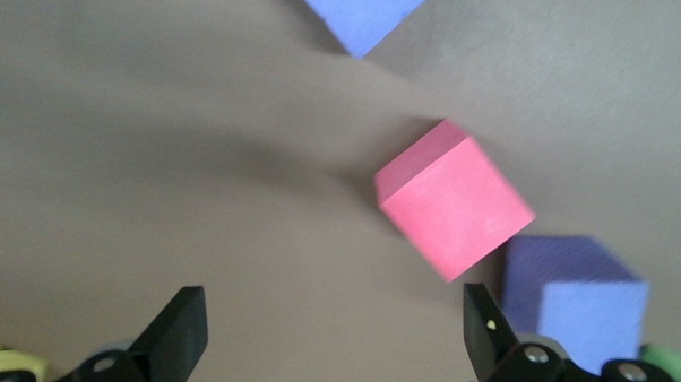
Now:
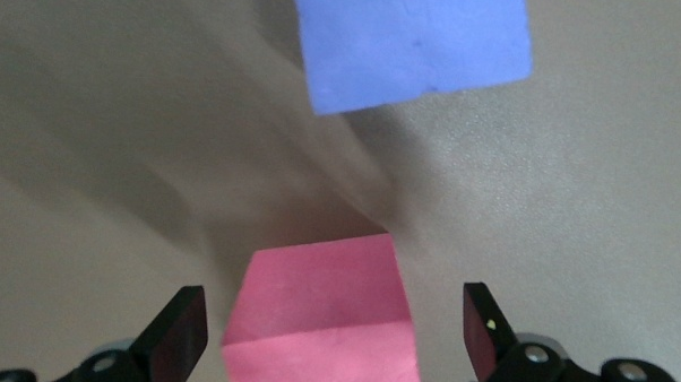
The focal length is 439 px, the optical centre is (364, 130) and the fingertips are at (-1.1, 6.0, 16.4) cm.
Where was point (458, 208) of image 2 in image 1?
[479, 79]
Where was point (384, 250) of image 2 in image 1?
[446, 125]
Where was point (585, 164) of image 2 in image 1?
[538, 7]
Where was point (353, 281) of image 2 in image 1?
[435, 146]
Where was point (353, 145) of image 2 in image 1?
[395, 79]
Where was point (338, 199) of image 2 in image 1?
[405, 115]
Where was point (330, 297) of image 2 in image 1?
[424, 157]
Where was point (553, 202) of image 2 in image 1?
[533, 42]
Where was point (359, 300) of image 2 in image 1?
[440, 148]
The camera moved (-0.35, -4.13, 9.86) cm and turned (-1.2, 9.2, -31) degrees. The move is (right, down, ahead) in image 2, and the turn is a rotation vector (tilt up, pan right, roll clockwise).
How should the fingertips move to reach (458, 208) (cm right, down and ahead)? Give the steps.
Match in image 1: (479, 79)
Lens distortion: small
Without the rotation = (479, 79) rotated by (1.2, -9.2, 31) degrees = (421, 118)
Parallax in y = 118 − 208 = -90 px
Pixels from centre = 118 − 130 = -12 px
Depth = (focal length × move down − pixels from centre × move ahead) ÷ parallax = (439 × (-4.13) − (-12) × 9.86) ÷ (-90) = (-1813.07 − (-118.32)) ÷ (-90) = -1694.75 ÷ (-90) = 18.8 cm
Right of the camera = (x − centre x) × depth ÷ focal length = (458 − 364) × 18.8 ÷ 439 = 4.0 cm
Down from the camera = (y − centre y) × depth ÷ focal length = (208 − 130) × 18.8 ÷ 439 = 3.3 cm
Offset = (right, down, depth) − fingertips = (4.0, 3.3, 18.8) − (-1.1, 6.0, 16.4) = (5.1, -2.7, 2.4) cm
If I closed now, would that point be between the fingertips? no
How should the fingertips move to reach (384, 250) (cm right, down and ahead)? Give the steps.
Match in image 1: (446, 125)
Lens distortion: small
Without the rotation = (446, 125) rotated by (1.2, -9.2, 31) degrees = (371, 140)
Parallax in y = 140 − 250 = -110 px
Pixels from centre = 140 − 130 = 10 px
Depth = (focal length × move down − pixels from centre × move ahead) ÷ parallax = (439 × (-4.13) − 10 × 9.86) ÷ (-110) = (-1813.07 − 98.6) ÷ (-110) = -1911.67 ÷ (-110) = 17.4 cm
Right of the camera = (x − centre x) × depth ÷ focal length = (384 − 364) × 17.4 ÷ 439 = 0.8 cm
Down from the camera = (y − centre y) × depth ÷ focal length = (250 − 130) × 17.4 ÷ 439 = 4.8 cm
Offset = (right, down, depth) − fingertips = (0.8, 4.8, 17.4) − (-1.1, 6.0, 16.4) = (1.9, -1.2, 1.0) cm
If I closed now, would that point be between the fingertips? maybe
